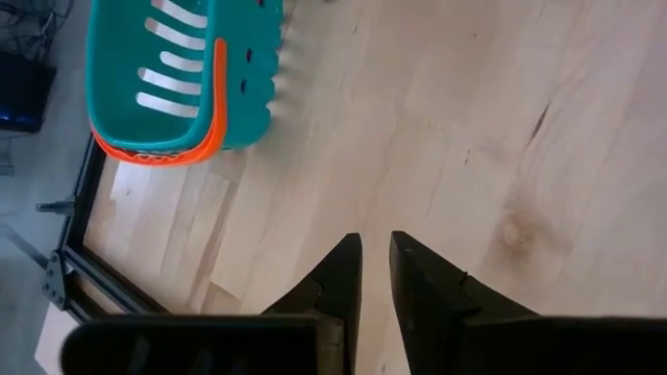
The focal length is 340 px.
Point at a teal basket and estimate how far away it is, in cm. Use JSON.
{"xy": [153, 36], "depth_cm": 33.8}
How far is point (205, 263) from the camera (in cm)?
35.9
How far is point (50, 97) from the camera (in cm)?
230.9
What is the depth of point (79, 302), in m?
0.431
